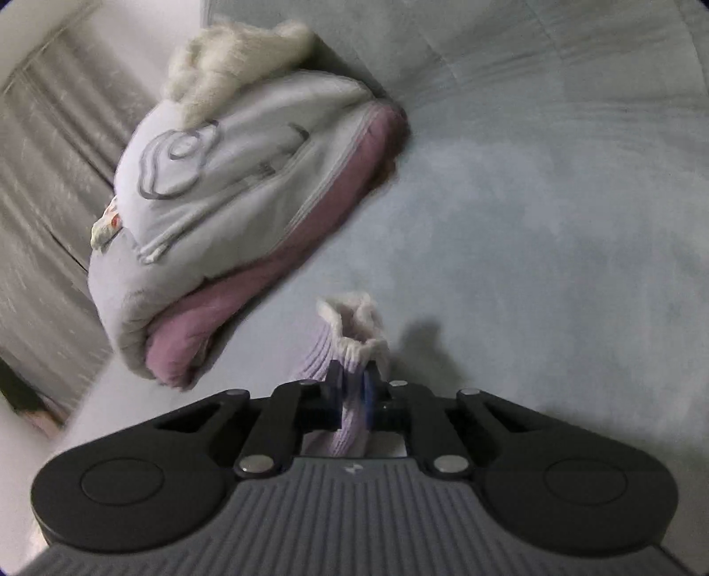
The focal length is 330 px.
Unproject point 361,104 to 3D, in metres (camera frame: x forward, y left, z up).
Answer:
(0.411, -0.003, 0.259)

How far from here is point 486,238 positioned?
21.1 cm

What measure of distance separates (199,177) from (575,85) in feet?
1.377

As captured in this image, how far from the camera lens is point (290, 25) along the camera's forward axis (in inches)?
16.04

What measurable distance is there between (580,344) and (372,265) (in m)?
0.191

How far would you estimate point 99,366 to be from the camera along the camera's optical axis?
1.919m

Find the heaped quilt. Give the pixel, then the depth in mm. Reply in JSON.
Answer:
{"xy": [222, 208], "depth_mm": 365}

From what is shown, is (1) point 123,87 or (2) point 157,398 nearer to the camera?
(2) point 157,398

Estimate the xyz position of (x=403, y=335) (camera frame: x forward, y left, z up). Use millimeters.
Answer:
(206, -27, -28)

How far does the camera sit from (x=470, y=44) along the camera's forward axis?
26.5 cm

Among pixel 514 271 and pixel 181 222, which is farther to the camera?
pixel 181 222

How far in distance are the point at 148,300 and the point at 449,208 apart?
1.182 feet

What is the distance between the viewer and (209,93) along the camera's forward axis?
0.361 meters

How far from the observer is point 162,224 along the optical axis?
0.346 meters

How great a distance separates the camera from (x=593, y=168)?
0.177m

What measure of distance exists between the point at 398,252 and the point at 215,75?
36.3cm

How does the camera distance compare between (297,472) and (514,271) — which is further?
(514,271)

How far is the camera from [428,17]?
27.0cm
